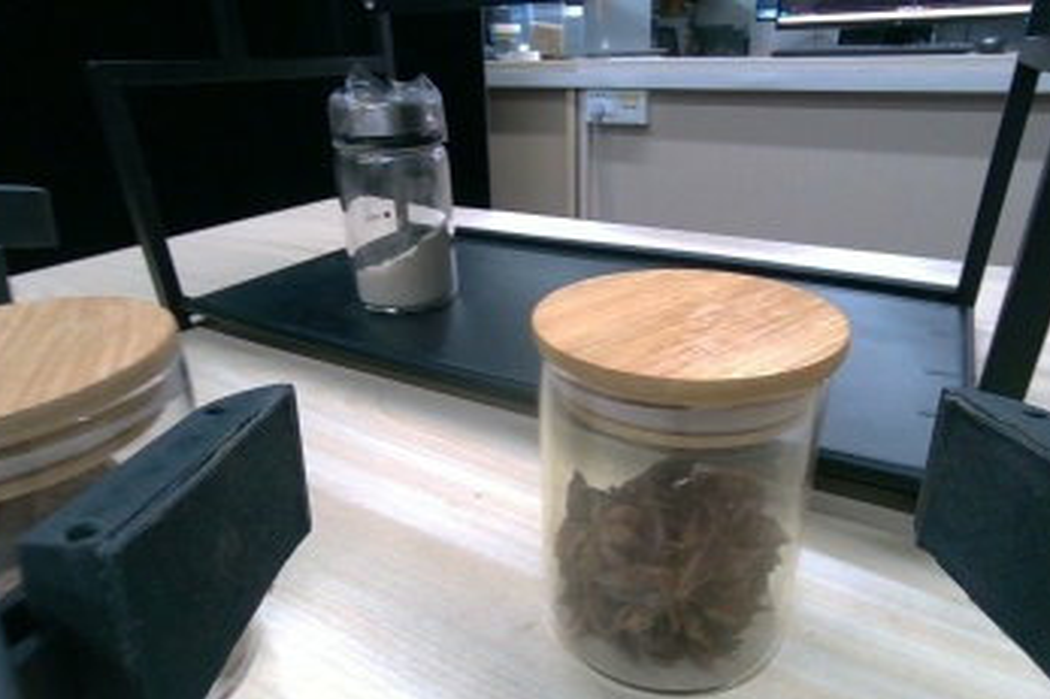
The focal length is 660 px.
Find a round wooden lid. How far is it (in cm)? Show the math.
Location: (670, 337)
Edges: (537, 337), (848, 337)
Size in pixels = 848 - 537 = 311 px
Real size ≈ 6.2 cm
Depth = focal length * real size / size in pixels = 660 * 6.2 / 311 = 13.2 cm
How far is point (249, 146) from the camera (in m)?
1.247
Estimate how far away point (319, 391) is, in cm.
30.0
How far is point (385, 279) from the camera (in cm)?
35.0
